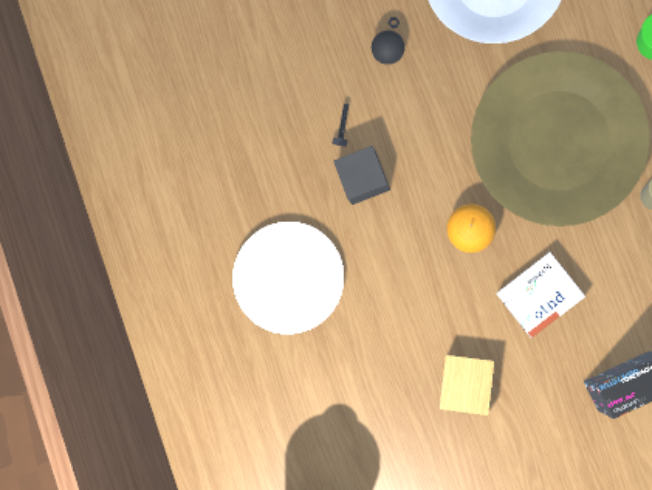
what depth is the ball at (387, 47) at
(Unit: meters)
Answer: 1.47
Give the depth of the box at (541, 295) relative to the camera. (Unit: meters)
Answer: 1.43
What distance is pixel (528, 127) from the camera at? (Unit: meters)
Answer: 1.48
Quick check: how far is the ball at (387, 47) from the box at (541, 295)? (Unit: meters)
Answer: 0.36
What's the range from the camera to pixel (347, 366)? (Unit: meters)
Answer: 1.48
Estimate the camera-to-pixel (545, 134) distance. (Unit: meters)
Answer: 1.47
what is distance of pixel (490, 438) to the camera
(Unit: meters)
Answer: 1.45
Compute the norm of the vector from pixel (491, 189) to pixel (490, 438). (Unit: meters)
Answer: 0.31
